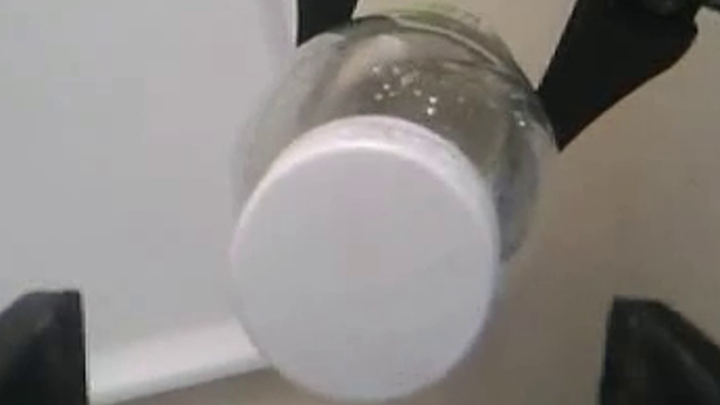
How wide do my fingers need to spread to hold the white bottle cap? 3.9 cm
How far back from the lens is the white bottle cap? 14.7 cm
